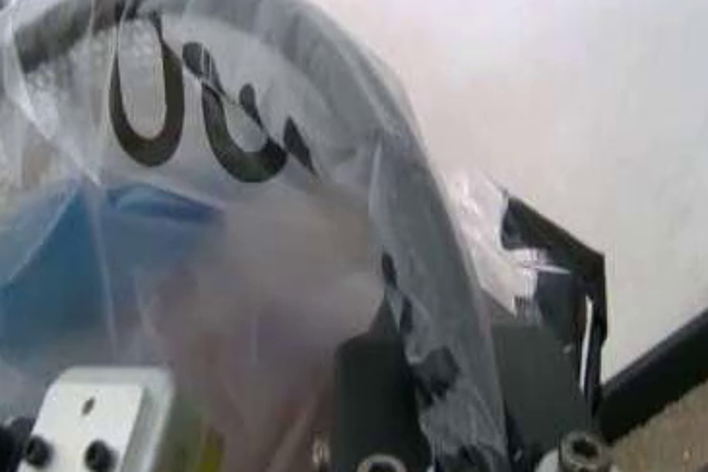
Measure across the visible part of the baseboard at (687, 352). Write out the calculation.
Actual size ≈ 5.0 cm
Edges: (673, 333), (707, 377)
Apparent size = sqrt((707 - 673)^2 + (377 - 333)^2) = 56 px
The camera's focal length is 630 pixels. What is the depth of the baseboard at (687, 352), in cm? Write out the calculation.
Distance = focal length * actual size / apparent size = 630 * 5.0 / 56 = 56.2 cm
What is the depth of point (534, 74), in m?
0.44
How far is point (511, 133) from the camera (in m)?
0.45
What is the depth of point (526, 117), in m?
0.45
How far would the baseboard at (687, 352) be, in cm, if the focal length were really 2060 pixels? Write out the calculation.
Distance = focal length * actual size / apparent size = 2060 * 5.0 / 56 = 183.9 cm
